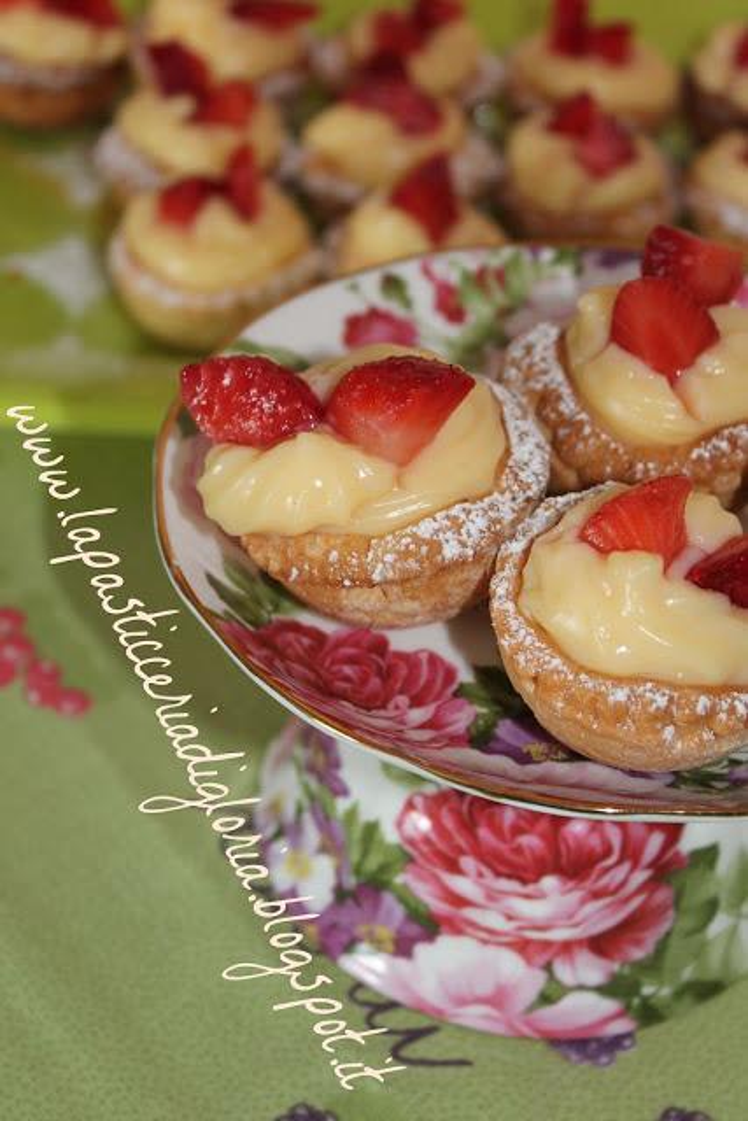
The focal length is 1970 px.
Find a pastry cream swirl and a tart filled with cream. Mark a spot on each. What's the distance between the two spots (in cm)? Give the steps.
Pastry cream swirl: at (352, 477), depth ≈ 34.2 cm
Tart filled with cream: at (368, 479), depth ≈ 34.3 cm
Gap in the image plane ≈ 0.3 cm
Depth gap = 34.3 − 34.2 = 0.1 cm
Distance = √(gap in the image plane² + depth gap²) = √(0.3² + 0.1²) = 0.3 cm
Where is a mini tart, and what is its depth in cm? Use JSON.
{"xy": [416, 550], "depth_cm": 34.5}
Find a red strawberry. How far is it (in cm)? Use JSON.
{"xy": [396, 405], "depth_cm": 34.1}
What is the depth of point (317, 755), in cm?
38.9
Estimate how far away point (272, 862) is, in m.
0.384
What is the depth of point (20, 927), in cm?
36.2
